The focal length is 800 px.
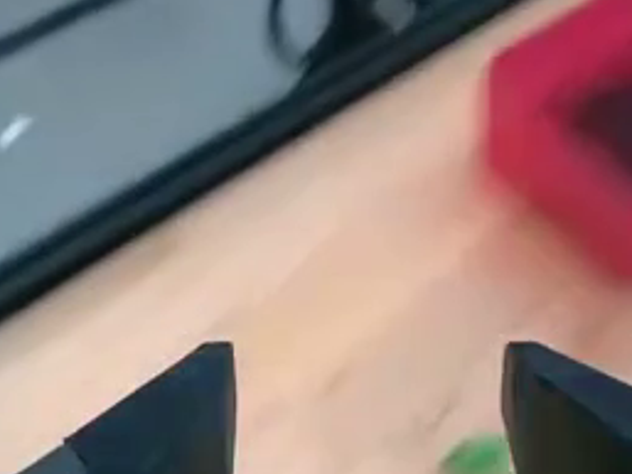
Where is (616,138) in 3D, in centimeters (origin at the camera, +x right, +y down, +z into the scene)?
(16.5, -5.4, 44.4)

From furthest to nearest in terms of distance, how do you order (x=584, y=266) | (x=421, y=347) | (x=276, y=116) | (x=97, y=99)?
(x=97, y=99), (x=276, y=116), (x=584, y=266), (x=421, y=347)

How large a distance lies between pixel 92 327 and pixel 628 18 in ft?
1.153

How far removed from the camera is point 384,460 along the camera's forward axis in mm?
350

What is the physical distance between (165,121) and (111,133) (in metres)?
0.109

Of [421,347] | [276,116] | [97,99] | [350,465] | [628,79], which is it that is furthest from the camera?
[97,99]

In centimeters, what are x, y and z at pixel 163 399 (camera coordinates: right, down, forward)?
(-1.7, 1.8, 8.6)

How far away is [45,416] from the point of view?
0.356 m

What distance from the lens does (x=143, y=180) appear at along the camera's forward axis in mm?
416

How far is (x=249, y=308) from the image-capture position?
1.285 ft

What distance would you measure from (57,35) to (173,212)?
1465mm

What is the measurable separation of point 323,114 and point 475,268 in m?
0.127

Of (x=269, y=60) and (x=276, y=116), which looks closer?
(x=276, y=116)

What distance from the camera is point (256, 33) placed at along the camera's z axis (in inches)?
68.91

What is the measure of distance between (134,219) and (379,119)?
0.509 feet

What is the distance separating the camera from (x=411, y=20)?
1.611 feet

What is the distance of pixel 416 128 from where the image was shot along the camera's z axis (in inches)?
18.16

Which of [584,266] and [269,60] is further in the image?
[269,60]

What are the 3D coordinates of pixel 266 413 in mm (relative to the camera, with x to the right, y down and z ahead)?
(-23, 81, 361)

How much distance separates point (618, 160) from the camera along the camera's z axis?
43.4 cm

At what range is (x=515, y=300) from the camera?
0.399m

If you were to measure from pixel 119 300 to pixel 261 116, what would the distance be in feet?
0.430

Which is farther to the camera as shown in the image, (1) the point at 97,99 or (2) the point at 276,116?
(1) the point at 97,99
